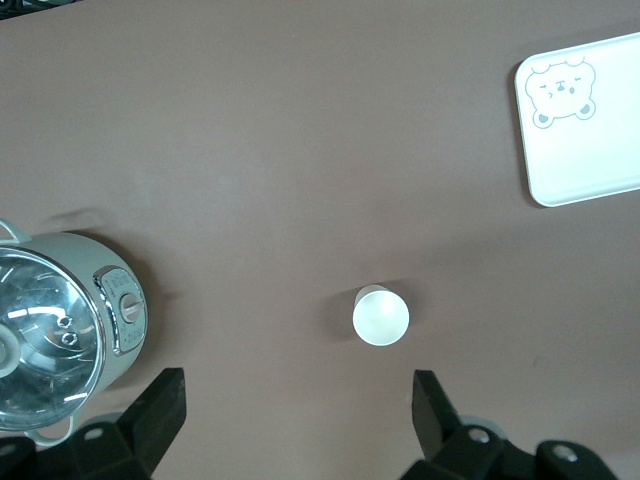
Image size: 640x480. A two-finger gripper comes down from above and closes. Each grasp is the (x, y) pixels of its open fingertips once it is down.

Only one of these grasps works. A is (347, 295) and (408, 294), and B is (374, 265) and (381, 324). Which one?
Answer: A

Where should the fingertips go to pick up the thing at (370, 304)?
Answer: [[349, 324], [407, 299]]

